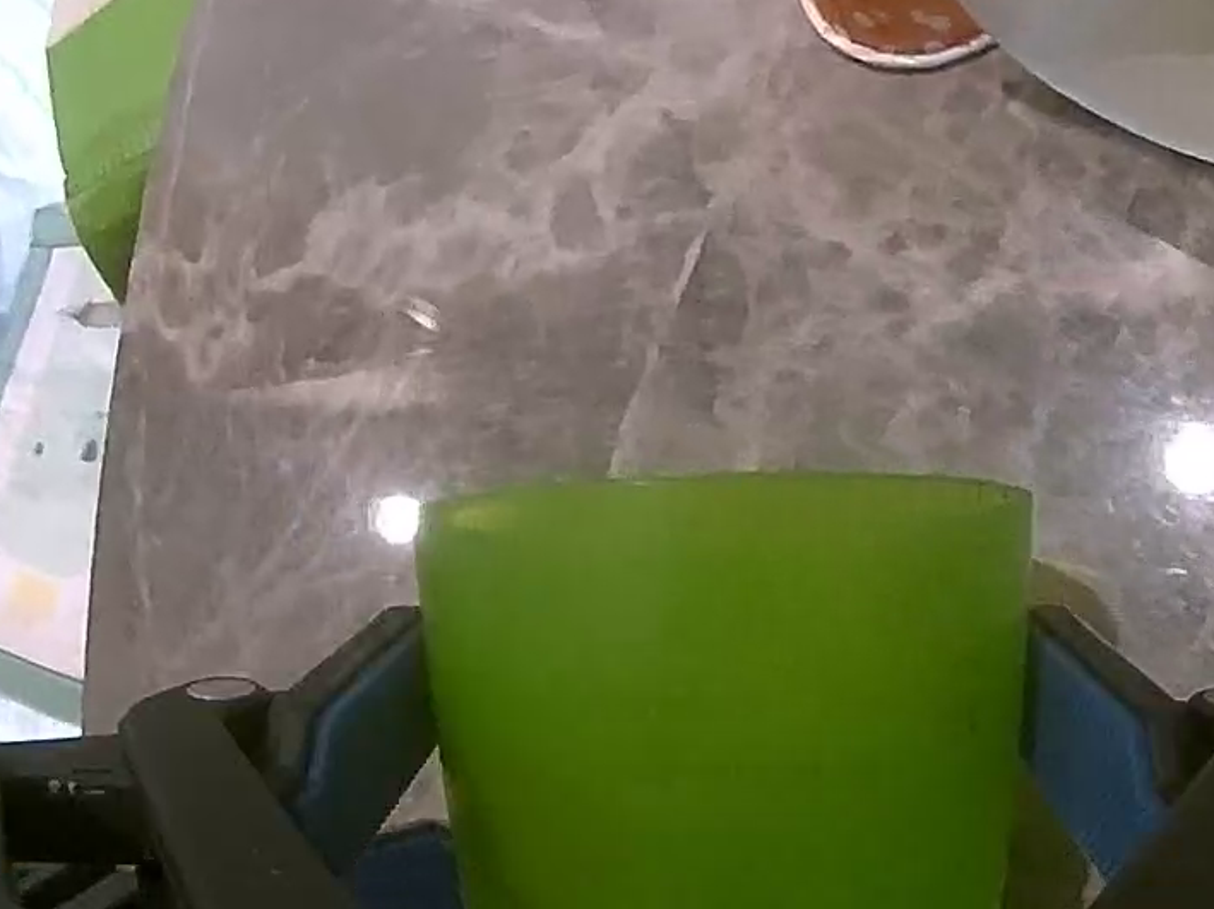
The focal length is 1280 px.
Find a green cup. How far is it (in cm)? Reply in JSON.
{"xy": [726, 714], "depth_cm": 10.4}
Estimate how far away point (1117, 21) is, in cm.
16.7
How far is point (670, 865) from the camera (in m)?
0.105
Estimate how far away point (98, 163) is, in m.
0.437
